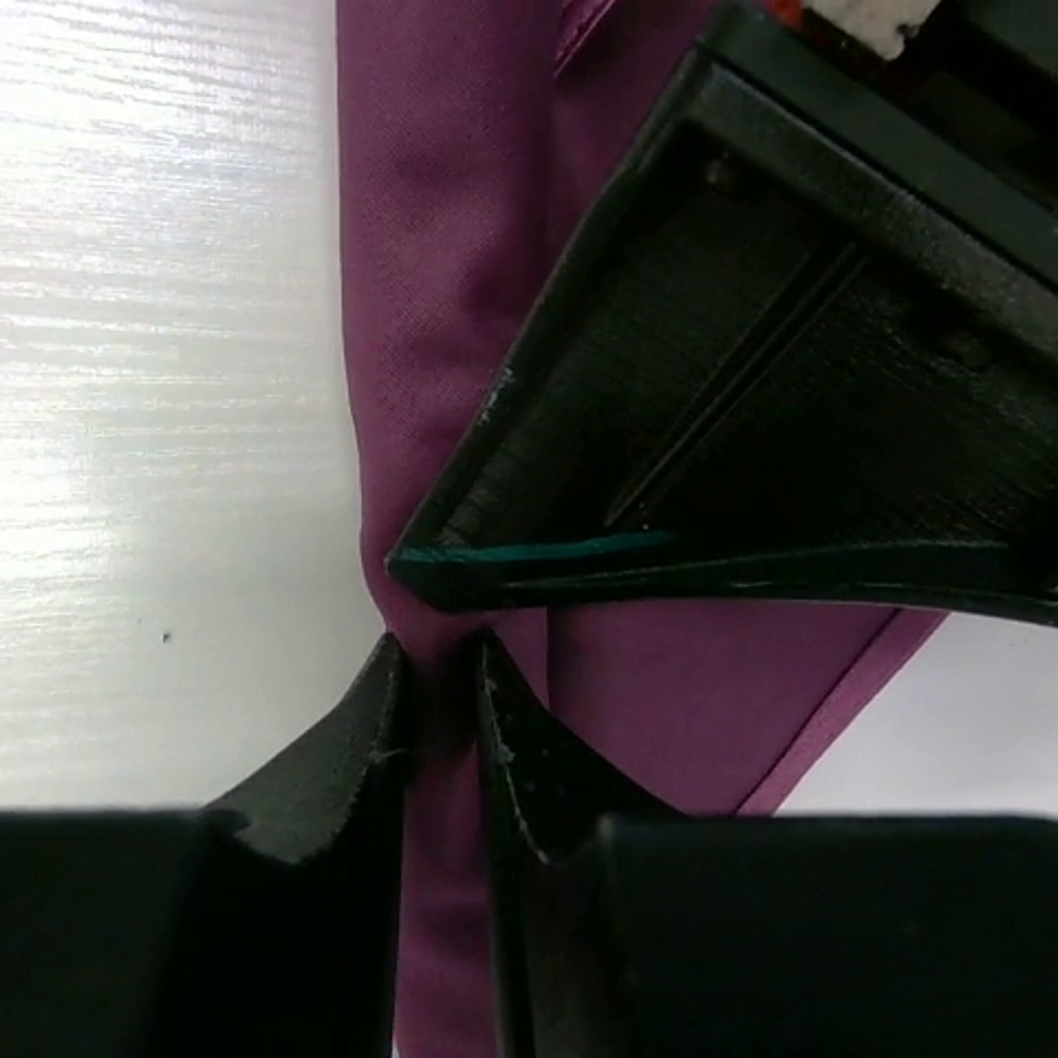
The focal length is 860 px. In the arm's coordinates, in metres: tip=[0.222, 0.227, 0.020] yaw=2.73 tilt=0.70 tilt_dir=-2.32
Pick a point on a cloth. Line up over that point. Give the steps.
Cloth: pixel (490, 111)
Spot straight below the gripper: (438, 651)
Error right in the picture ≈ 0.010 m
Error up in the picture ≈ 0.088 m
Picture right, in the arm's axes = (cos(yaw), sin(yaw)) = (cos(2.73), sin(2.73)) = (-0.916, 0.400)
Picture up, in the arm's axes = (-sin(yaw), cos(yaw)) = (-0.400, -0.916)
Move = error right × picture right + error up × picture up = 0.010 × (-0.916, 0.400) + 0.088 × (-0.400, -0.916) = (-0.044, -0.077) m
Goal = tip + move = (0.222, 0.227) + (-0.044, -0.077) = (0.178, 0.150) m
Distance to move = √((-0.044)² + (-0.077)²) = 0.089 m
Already lined up (within 0.02 m)? 0.089 ≥ 0.02, so no
